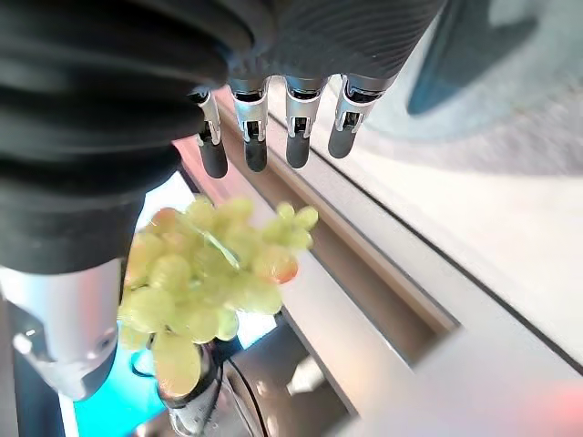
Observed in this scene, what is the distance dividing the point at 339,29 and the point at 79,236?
2.83 inches

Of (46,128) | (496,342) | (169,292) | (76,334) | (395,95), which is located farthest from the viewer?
(496,342)

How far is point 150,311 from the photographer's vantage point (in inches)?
5.98

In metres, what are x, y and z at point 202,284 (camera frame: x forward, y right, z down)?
(0.167, -0.043, 0.030)

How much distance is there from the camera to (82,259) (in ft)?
0.174

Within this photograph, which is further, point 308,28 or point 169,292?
point 169,292

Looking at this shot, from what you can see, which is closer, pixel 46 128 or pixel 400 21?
pixel 46 128

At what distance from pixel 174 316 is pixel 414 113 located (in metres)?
0.610

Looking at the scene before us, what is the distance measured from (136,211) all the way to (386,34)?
7.1 centimetres

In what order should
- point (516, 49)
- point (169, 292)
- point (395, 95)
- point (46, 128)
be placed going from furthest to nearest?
point (395, 95)
point (516, 49)
point (169, 292)
point (46, 128)

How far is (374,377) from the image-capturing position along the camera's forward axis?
1.166 meters

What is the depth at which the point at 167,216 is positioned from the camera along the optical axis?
7.06 inches

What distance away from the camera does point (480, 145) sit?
0.923 metres

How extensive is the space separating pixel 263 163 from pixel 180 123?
0.100 meters

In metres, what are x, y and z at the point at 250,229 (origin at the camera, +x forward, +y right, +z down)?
(0.174, -0.016, -0.002)

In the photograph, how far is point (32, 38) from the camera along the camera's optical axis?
3.6 cm

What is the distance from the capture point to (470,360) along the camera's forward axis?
1.163 m

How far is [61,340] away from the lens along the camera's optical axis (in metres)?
0.061

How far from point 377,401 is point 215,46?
4.367 feet

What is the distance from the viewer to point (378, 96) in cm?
11.7

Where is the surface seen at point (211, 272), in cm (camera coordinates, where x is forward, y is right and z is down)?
(16.7, -3.8, 2.3)

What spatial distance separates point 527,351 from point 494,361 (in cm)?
14.6

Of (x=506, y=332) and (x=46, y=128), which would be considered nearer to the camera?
(x=46, y=128)
